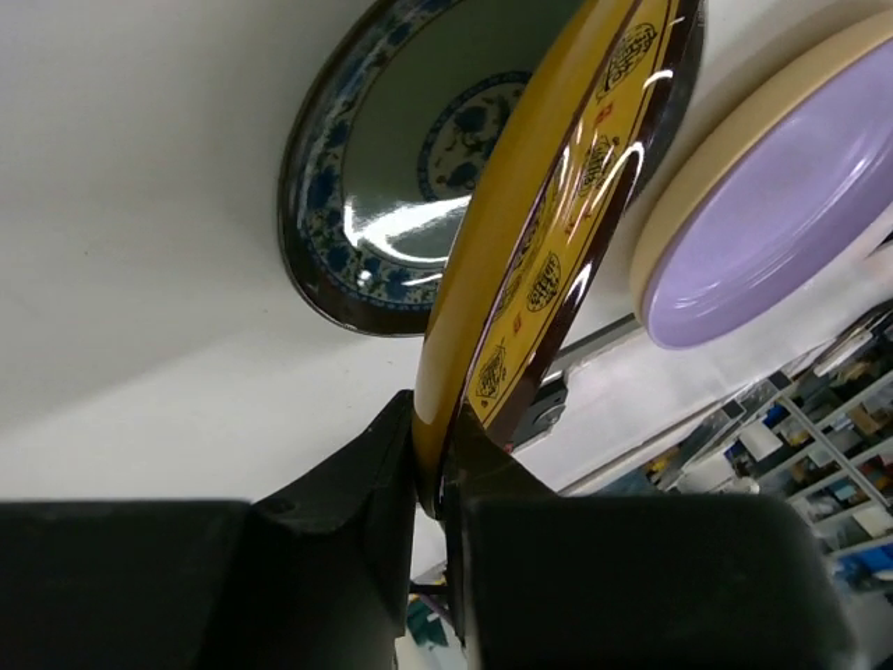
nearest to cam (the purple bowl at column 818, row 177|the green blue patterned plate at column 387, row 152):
green blue patterned plate
